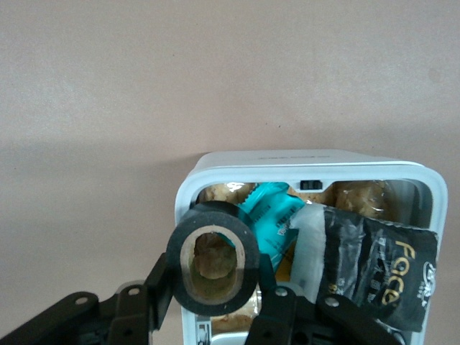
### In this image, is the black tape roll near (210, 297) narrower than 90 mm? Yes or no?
yes

